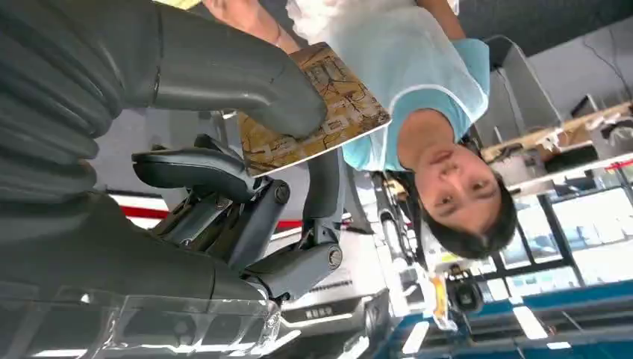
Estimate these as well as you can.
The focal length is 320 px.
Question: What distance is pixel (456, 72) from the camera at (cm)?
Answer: about 70.2 cm

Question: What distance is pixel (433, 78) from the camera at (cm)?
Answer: about 70.0 cm

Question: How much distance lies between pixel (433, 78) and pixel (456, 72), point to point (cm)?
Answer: about 5.4 cm

